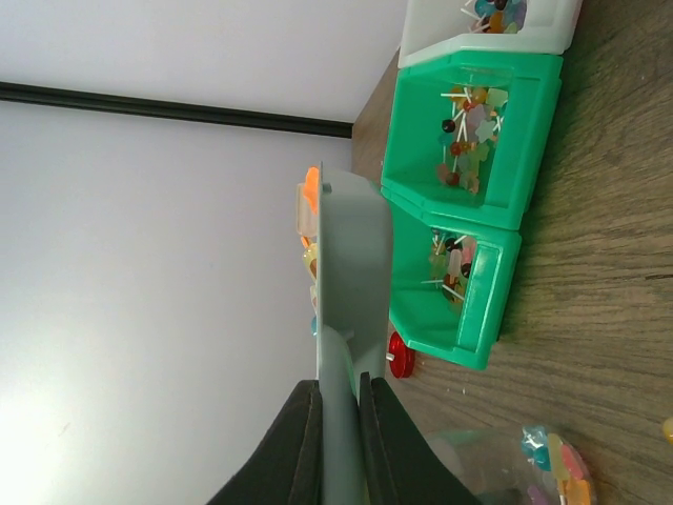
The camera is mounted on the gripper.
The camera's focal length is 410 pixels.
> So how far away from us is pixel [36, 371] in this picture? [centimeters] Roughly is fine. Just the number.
82
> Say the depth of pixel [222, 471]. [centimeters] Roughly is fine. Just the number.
85
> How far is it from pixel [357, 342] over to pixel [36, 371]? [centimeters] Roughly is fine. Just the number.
94
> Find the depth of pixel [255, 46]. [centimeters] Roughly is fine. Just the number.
72
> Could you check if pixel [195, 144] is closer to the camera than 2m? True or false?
true
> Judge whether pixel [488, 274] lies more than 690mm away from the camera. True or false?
false
